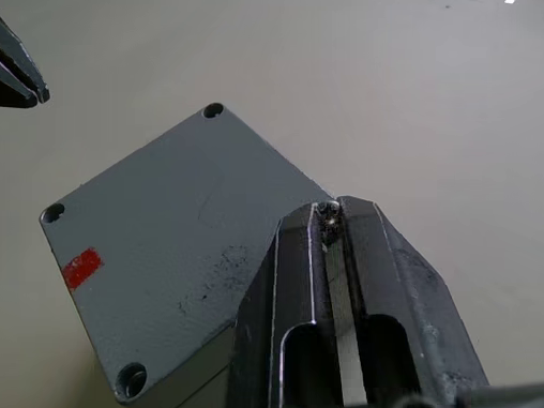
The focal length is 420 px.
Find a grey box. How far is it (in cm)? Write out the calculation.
Position in the image: (161, 242)
Edges: (84, 327), (308, 180)
Apparent size = √((308 − 84)² + (327 − 180)²) = 268 px
Actual size ≈ 6.7 cm
Distance from the camera = focal length × actual size ÷ apparent size = 420 × 6.7 ÷ 268 = 10.5 cm
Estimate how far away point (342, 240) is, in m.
0.091
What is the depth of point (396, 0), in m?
0.255
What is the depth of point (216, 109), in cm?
14.4
